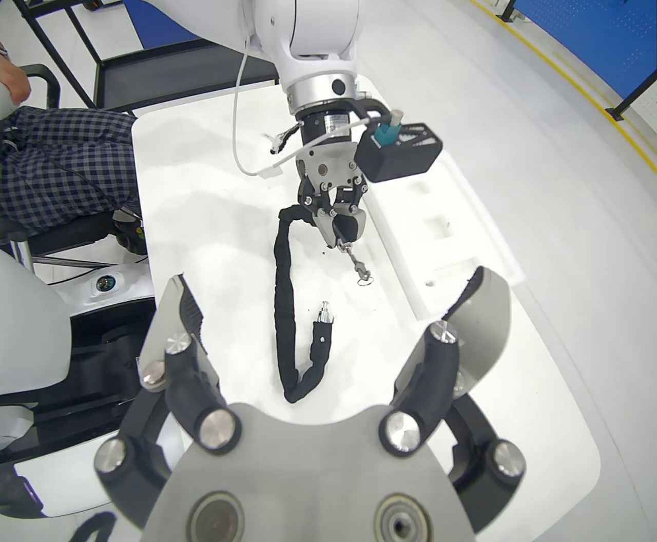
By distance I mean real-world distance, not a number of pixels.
distance from the spot at (561, 274) to the spot at (579, 317) = 21.8 cm
distance the spot at (282, 339) to the spot at (497, 73) = 249.2 cm
dist the spot at (462, 64) to the spot at (345, 359) = 234.0 cm
the spot at (282, 339) distance to camera = 37.9 cm
the spot at (462, 64) distance from lens = 170.6 cm
